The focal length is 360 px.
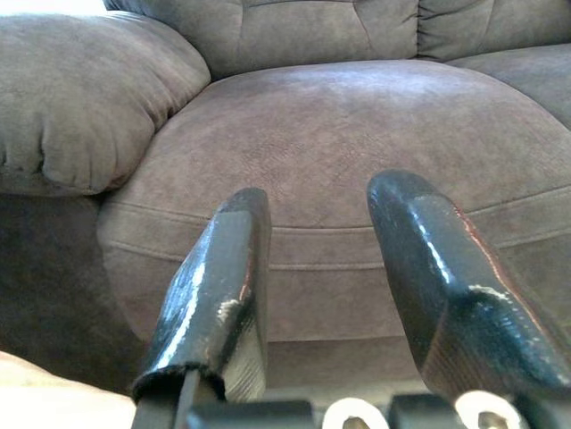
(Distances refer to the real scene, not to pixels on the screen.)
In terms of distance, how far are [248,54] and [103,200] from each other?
0.48 m

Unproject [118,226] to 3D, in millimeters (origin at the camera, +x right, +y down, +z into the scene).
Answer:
(-155, 20, 330)

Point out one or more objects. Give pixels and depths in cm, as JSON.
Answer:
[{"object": "seat cushion", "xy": [356, 134], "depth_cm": 36.8}]

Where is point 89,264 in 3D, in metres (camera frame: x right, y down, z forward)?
(-0.192, 0.059, 0.349)

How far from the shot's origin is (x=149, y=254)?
1.083ft

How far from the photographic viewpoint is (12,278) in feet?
1.20

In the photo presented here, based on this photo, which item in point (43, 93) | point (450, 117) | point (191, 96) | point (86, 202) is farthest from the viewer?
point (191, 96)

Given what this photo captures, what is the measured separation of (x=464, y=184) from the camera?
0.34 meters

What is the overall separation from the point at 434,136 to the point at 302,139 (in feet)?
0.44

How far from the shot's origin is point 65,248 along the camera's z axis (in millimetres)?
344

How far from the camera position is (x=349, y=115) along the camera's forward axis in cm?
39.1

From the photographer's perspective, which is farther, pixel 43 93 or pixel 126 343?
pixel 126 343

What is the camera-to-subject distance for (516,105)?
16.29 inches

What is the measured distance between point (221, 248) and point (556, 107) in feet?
1.70

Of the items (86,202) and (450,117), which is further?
(450,117)

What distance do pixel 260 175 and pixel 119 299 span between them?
19.2cm

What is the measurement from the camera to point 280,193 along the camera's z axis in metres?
0.33

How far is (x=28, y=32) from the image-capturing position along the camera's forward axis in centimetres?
33.0
